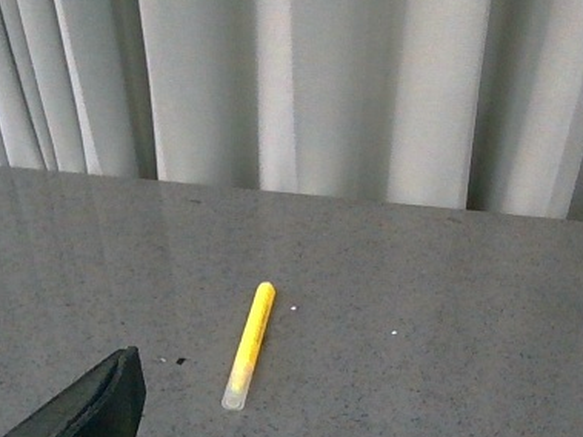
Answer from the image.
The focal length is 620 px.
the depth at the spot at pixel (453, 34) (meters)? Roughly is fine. About 0.58 m.
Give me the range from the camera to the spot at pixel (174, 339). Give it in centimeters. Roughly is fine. It's about 48 cm away.
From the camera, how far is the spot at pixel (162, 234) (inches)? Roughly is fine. Roughly 24 in from the viewpoint.
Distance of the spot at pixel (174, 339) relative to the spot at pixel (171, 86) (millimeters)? That's roughly 292 mm.
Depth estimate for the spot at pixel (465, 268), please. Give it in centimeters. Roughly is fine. I'd estimate 57 cm.
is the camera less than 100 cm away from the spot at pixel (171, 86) Yes.
